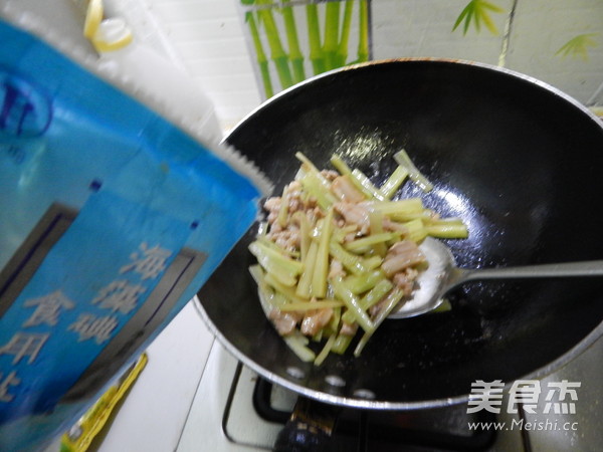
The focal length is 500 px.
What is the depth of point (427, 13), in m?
0.44
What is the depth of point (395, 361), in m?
0.35
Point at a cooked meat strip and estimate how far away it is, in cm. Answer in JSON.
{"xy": [402, 257], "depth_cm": 38.2}
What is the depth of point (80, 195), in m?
0.20
